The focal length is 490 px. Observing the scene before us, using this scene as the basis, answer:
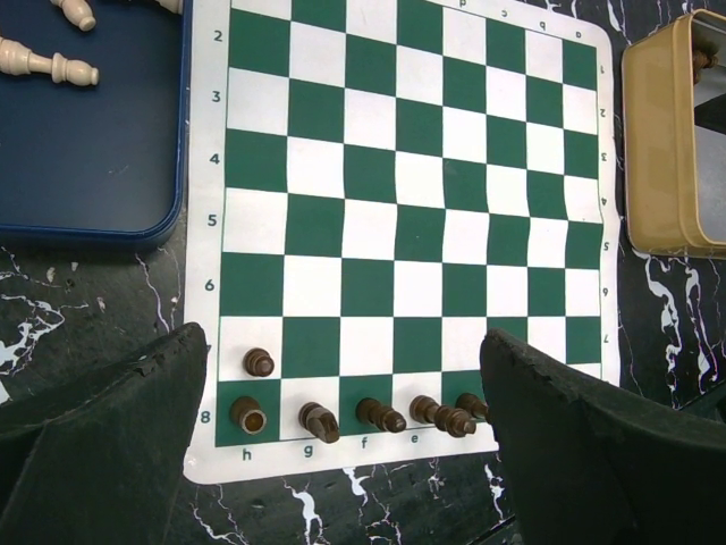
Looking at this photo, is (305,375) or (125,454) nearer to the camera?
(125,454)

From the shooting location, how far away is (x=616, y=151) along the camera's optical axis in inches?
16.23

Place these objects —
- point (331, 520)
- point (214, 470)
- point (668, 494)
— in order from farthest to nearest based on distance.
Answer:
point (331, 520) → point (214, 470) → point (668, 494)

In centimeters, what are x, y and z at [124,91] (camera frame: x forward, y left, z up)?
(26.2, 13.0, 9.8)

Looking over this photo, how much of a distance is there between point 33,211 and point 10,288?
0.040 m

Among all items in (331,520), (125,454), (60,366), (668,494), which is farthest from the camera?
(331,520)

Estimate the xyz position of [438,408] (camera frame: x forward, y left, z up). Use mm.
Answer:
(303, -46, -84)

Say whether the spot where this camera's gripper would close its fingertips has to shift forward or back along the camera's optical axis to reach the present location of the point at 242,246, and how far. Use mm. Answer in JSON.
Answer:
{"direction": "forward", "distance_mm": 136}

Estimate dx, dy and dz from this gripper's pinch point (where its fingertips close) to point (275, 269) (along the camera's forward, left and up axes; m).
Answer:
(0.143, 0.046, 0.021)

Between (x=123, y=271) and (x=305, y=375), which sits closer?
(x=123, y=271)

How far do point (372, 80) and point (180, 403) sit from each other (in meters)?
0.263

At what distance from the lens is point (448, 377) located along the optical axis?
0.335 metres

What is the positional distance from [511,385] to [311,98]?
0.242 meters

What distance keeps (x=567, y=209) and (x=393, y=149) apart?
15.4cm

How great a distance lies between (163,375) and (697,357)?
47.8 cm

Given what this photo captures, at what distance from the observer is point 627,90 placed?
41.5 centimetres

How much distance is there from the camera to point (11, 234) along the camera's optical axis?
0.199 meters

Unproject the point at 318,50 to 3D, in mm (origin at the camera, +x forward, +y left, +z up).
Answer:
(311, 29, 141)

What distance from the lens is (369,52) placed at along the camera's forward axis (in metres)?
0.326

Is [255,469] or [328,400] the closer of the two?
[255,469]

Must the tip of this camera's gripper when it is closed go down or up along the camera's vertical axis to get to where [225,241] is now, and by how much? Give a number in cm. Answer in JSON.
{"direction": "up", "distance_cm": 3.7}

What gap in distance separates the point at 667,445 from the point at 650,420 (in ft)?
0.053

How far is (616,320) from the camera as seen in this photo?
0.401 meters

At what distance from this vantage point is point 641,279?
41.7 centimetres

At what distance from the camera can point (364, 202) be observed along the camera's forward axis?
0.317 meters

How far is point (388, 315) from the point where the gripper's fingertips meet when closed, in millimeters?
173

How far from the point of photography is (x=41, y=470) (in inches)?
2.64
